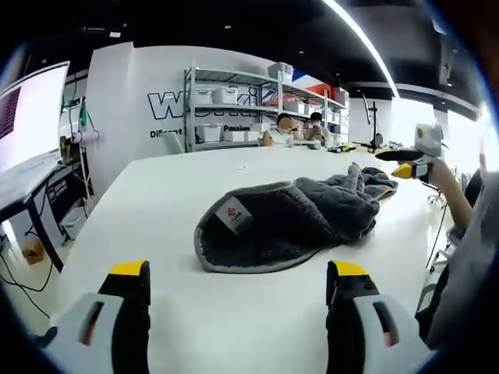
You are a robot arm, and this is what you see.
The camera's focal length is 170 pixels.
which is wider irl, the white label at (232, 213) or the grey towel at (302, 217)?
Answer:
The grey towel
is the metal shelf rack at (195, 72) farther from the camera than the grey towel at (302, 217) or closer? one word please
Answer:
Farther
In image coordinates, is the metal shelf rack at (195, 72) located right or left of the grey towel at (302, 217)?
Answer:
Left
